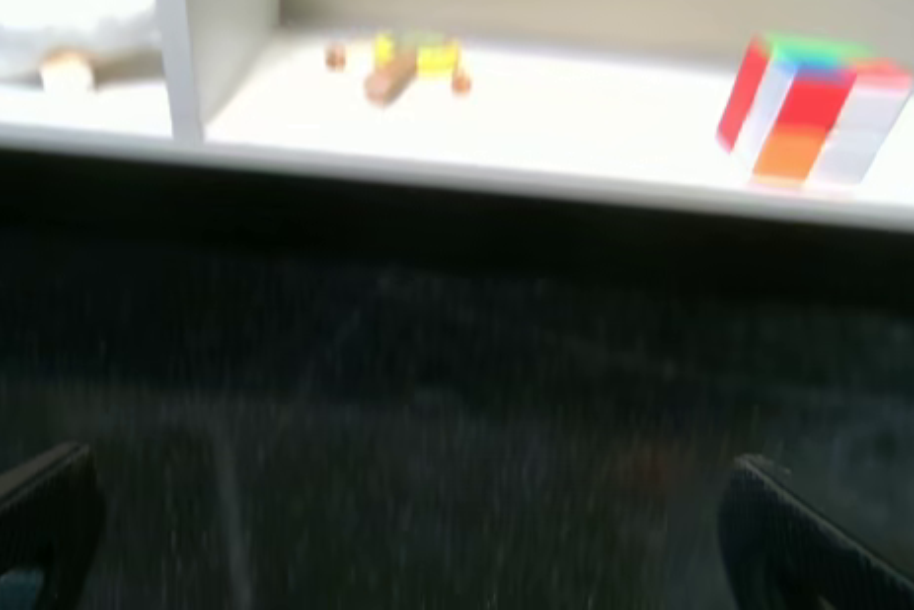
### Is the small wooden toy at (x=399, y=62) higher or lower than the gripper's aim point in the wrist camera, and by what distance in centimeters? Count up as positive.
+0.3

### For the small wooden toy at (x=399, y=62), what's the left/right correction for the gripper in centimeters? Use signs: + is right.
-1.2

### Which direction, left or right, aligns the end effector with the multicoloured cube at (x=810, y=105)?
right

